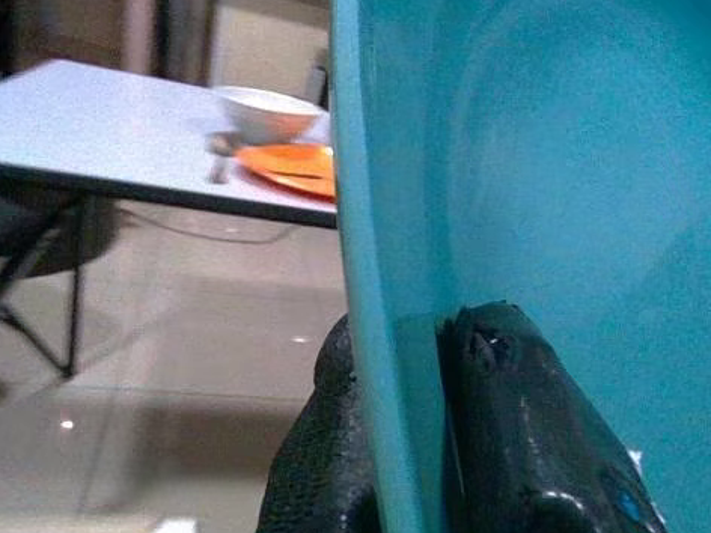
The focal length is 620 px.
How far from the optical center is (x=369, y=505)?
0.061 m

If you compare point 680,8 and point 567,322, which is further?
point 680,8

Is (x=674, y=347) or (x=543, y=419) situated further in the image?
(x=674, y=347)

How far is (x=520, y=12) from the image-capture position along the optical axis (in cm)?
11.6

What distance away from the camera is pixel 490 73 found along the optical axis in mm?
110

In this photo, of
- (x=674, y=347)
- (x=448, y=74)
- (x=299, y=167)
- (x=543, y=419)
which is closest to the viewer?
(x=543, y=419)

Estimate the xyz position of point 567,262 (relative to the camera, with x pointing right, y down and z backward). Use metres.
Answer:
(0.040, -0.001, -0.115)

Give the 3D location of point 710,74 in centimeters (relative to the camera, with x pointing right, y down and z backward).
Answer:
(8.9, -4.8, -15.1)

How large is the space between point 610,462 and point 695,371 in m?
0.080

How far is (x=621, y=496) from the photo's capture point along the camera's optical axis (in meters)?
0.060

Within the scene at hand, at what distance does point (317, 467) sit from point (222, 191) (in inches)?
26.05

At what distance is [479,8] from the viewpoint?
10.7 cm

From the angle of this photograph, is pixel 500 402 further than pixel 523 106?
No

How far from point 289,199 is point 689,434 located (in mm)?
631

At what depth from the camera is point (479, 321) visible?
7.8cm

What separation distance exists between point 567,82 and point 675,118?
3.9 centimetres

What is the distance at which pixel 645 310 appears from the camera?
123 millimetres

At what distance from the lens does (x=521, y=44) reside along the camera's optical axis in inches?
4.59

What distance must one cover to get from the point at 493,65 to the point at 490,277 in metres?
0.039

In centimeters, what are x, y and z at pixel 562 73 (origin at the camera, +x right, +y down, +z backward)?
(4.2, -3.9, -12.3)

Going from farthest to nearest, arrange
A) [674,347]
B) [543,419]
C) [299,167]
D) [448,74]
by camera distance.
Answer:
[299,167] → [674,347] → [448,74] → [543,419]

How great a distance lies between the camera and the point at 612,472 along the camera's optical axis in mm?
61

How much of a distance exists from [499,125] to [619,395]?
0.056 m
